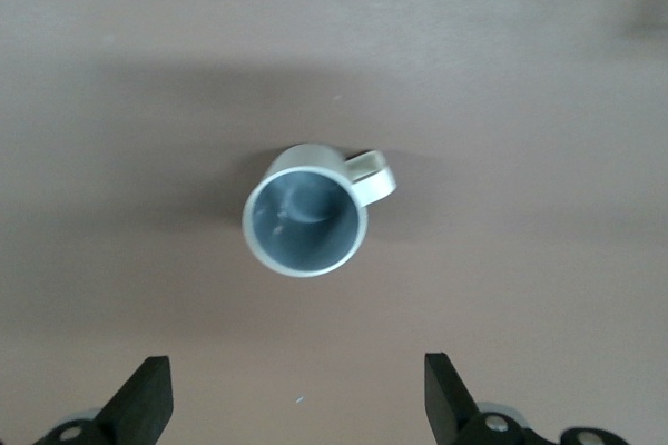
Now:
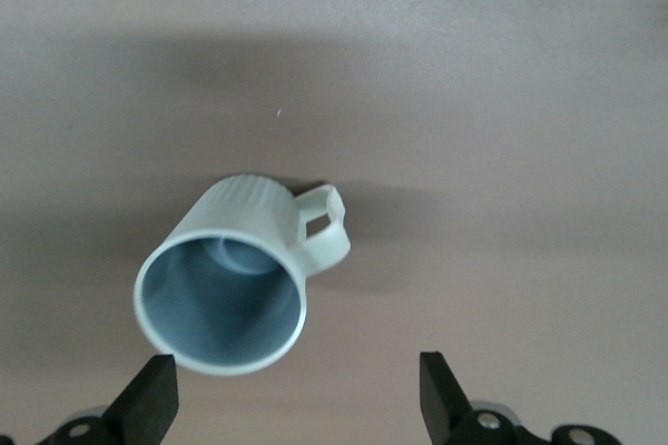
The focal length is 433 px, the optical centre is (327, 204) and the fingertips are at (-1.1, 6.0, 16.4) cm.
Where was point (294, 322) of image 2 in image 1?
[351, 242]
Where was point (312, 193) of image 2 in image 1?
[361, 157]
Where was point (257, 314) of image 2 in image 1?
[323, 240]
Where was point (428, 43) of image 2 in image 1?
[448, 48]
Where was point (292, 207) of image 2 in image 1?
[346, 166]
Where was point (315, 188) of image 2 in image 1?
[363, 154]
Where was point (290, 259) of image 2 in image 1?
[354, 191]
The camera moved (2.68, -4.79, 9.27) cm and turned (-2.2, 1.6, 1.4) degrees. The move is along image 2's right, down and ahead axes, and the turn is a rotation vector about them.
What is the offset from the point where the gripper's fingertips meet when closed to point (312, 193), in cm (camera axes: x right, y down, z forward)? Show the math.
Match in image 1: (361, 157)
Lens distortion: small
Without the rotation = (361, 157) rotated by (2.2, -1.6, -1.4) degrees = (348, 140)
Shift in y = 140 - 193 = -53 px
Pixels from centre = 140 - 204 = -64 px
Depth = (focal length × move down - pixels from centre × move ahead) / shift = (433 × (-4.79) - (-64) × 9.27) / (-53) = (-2074.07 - (-593.28)) / (-53) = -1480.79 / (-53) = 27.9 cm
Right of the camera = (x - centre x) × depth / focal length = (312 - 327) × 27.9 / 433 = -1.0 cm
Down from the camera = (y - centre y) × depth / focal length = (193 - 204) × 27.9 / 433 = -0.7 cm
From the fingertips = (right, down, depth) - fingertips = (-1.0, -0.7, 27.9) - (-1.1, 6.0, 16.4) = (0.1, -6.7, 11.5) cm
Would closing now pinch that exact spot? no
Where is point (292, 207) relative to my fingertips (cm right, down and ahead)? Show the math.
Match in image 1: (346, 166)
Lens distortion: small
Without the rotation = (346, 166) rotated by (2.2, -1.6, -1.4) degrees = (333, 149)
Shift in y = 149 - 207 = -58 px
Pixels from centre = 149 - 204 = -55 px
Depth = (focal length × move down - pixels from centre × move ahead) / shift = (433 × (-4.79) - (-55) × 9.27) / (-58) = (-2074.07 - (-509.85)) / (-58) = -1564.22 / (-58) = 27.0 cm
Right of the camera = (x - centre x) × depth / focal length = (292 - 327) × 27.0 / 433 = -2.2 cm
Down from the camera = (y - centre y) × depth / focal length = (207 - 204) × 27.0 / 433 = 0.2 cm
From the fingertips = (right, down, depth) - fingertips = (-2.2, 0.2, 27.0) - (-1.1, 6.0, 16.4) = (-1.1, -5.8, 10.6) cm
Would closing now pinch that exact spot? no
